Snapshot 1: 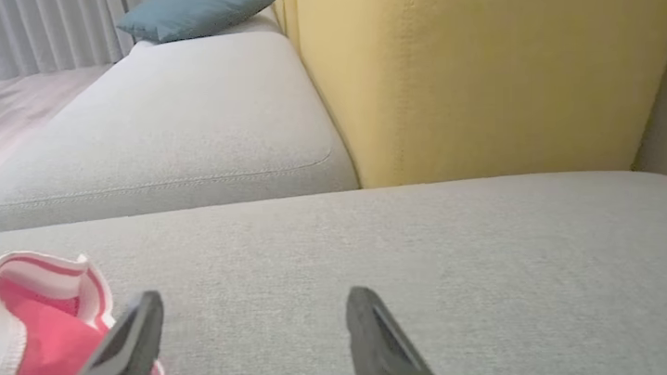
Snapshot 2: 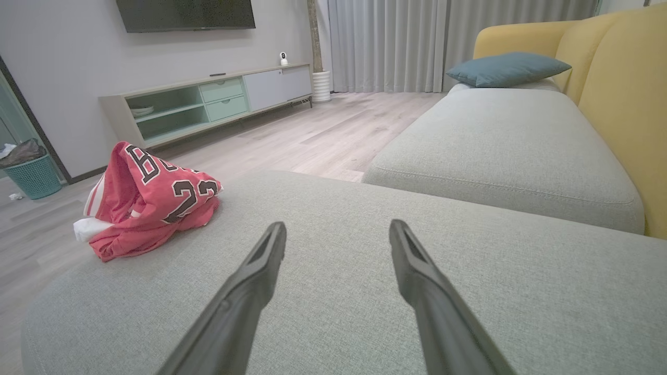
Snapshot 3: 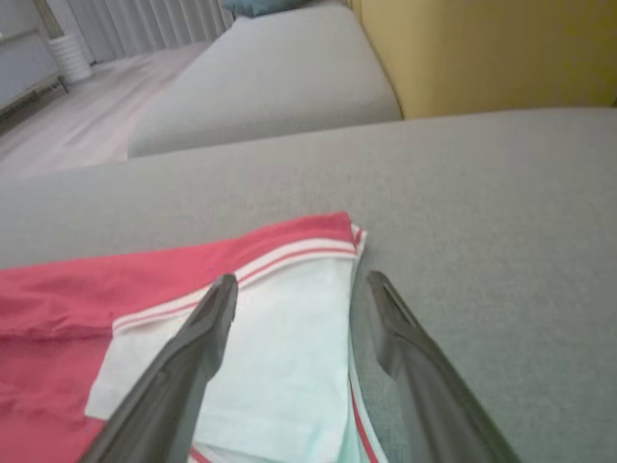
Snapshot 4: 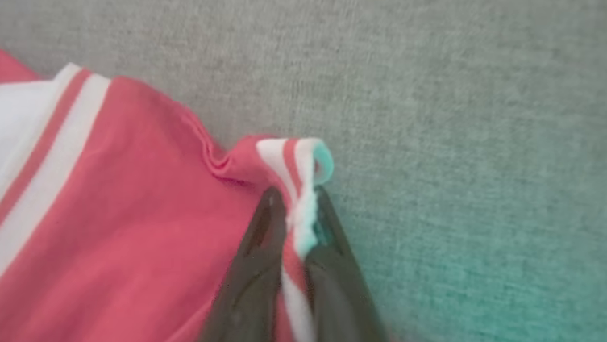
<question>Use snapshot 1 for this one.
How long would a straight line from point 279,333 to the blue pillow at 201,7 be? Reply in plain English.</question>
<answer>Straight-line distance, point 279,333 to the blue pillow at 201,7: 158.0 centimeters.</answer>
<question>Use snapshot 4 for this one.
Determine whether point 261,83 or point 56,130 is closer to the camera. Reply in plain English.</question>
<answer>Between point 261,83 and point 56,130, the lens is nearest to point 56,130.</answer>
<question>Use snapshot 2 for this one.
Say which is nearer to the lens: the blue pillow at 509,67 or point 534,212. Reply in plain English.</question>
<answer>Of the blue pillow at 509,67 and point 534,212, the one in front from the camera's view is point 534,212.</answer>
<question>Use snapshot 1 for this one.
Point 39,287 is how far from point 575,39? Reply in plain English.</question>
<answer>The Euclidean distance from point 575,39 to point 39,287 measures 53.6 centimeters.</answer>
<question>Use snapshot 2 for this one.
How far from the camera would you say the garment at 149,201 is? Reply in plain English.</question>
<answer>Seen from the camera, the garment at 149,201 lies at a depth of 32.1 centimeters.</answer>
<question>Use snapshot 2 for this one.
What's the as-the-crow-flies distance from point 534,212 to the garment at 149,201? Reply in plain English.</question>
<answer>The estimated distance from the garment at 149,201 to point 534,212 is 63.8 centimeters.</answer>
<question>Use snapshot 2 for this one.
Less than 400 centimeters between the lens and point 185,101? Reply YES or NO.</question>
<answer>YES</answer>
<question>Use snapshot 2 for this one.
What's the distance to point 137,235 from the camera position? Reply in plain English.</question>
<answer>Relative to the camera, point 137,235 sits at a depth of 35.7 centimeters.</answer>
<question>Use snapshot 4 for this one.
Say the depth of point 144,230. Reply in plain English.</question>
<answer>The picture puts point 144,230 at a depth of 9.8 centimeters.</answer>
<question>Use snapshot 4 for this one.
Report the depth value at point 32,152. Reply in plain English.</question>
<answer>The distance from the camera to point 32,152 is 9.7 centimeters.</answer>
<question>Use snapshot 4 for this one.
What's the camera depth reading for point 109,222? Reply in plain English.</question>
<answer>Point 109,222 sits 9.7 centimeters from the camera.</answer>
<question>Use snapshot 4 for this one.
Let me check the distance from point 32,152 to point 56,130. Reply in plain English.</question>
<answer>Measured in 3D, the distance from point 32,152 to point 56,130 is 0.8 centimeters.</answer>
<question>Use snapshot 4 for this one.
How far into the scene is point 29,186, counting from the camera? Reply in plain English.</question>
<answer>Point 29,186 lies at roughly 9.5 centimeters from the camera.</answer>
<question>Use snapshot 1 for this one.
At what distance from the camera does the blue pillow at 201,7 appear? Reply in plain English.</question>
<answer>The blue pillow at 201,7 appears at a camera distance of 161.0 centimeters.</answer>
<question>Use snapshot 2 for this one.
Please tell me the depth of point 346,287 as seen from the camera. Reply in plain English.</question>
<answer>Seen from the camera, point 346,287 lies at a depth of 26.4 centimeters.</answer>
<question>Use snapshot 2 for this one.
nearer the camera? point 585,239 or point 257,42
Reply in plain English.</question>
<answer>Of point 585,239 and point 257,42, the shallower in depth is point 585,239.</answer>
